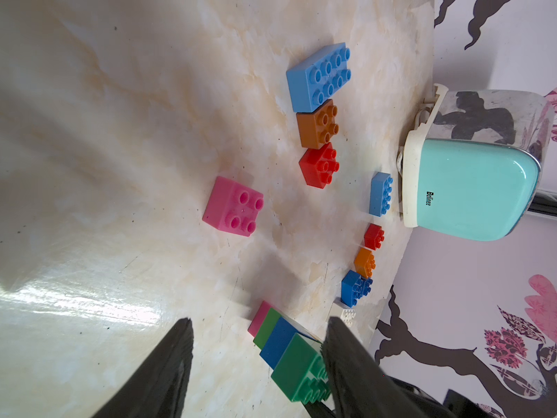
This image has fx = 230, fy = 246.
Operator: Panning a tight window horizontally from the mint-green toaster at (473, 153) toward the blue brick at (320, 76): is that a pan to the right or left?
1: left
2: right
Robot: 1
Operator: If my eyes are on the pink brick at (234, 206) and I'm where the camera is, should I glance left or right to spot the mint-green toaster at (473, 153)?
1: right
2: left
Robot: 1
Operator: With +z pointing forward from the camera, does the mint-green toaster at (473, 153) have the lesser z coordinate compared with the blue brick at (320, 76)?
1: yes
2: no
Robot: 2
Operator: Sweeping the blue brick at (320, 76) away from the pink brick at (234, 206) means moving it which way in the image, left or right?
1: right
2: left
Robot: 1
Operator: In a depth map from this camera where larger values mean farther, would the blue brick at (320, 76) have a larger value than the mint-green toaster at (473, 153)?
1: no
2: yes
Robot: 1
